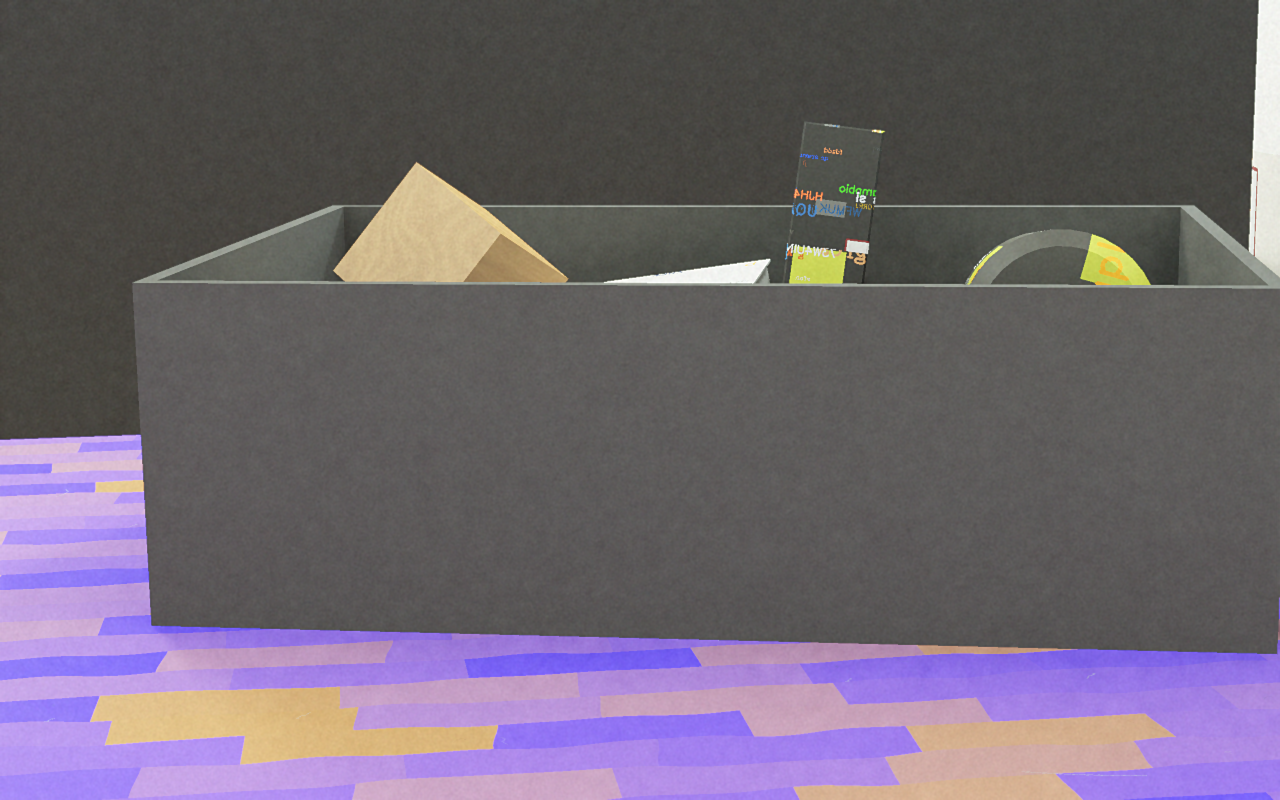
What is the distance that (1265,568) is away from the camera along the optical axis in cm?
71.3

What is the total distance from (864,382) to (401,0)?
763 mm

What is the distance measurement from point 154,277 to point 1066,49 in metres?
0.858

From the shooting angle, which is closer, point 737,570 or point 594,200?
point 737,570

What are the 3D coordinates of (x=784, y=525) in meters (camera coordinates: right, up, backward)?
(0.048, -0.042, -0.730)

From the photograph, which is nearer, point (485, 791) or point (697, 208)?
point (485, 791)

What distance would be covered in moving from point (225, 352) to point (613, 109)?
28.38 inches

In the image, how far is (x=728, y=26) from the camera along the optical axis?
143.1cm

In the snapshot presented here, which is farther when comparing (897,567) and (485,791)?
(897,567)

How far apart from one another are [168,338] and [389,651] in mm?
130

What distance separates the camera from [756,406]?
28.49 inches

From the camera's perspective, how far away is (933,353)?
2.340 ft

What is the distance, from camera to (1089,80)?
1467 mm

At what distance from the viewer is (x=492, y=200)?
143.3 centimetres

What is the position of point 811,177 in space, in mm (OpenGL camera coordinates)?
(66, 86, -851)

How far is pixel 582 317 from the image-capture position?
2.380 feet

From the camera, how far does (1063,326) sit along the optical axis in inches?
27.81

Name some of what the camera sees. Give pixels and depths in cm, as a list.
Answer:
- box (833, 204): 85.1 cm
